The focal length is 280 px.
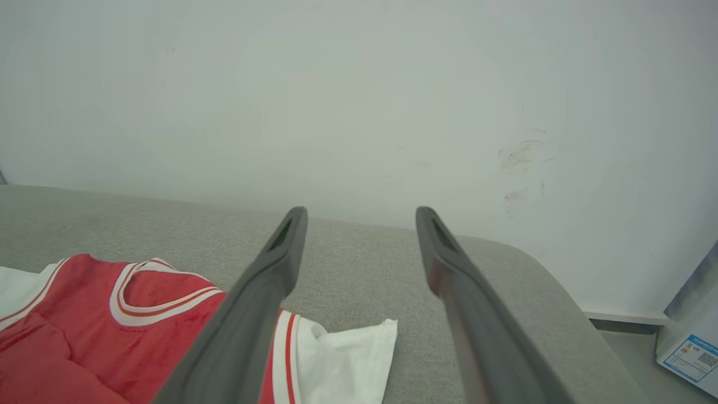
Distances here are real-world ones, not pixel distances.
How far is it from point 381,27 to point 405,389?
543 millimetres

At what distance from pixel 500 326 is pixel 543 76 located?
23.59 inches

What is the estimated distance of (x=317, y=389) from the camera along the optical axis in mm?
216

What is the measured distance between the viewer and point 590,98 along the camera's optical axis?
50.8 centimetres

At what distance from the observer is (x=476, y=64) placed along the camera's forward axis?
50.2cm

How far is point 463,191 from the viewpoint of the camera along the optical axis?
60.3cm

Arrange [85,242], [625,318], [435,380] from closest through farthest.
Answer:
[435,380] < [85,242] < [625,318]

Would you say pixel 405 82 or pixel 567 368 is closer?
pixel 567 368

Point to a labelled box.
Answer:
(690, 348)

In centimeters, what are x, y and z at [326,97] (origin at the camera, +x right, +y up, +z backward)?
(-6.4, 20.5, -55.0)

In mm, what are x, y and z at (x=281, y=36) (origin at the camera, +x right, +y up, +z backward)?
(-146, 309, -513)

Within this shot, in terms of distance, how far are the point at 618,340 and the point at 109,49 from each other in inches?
56.92

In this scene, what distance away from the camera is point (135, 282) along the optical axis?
27.5 centimetres

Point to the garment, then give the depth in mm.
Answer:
(83, 315), 245 mm

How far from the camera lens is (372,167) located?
601 mm

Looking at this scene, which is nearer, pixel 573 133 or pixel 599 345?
pixel 599 345

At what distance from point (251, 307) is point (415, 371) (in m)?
0.228

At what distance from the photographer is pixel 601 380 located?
0.254 m

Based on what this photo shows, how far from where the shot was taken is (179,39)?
53.1cm
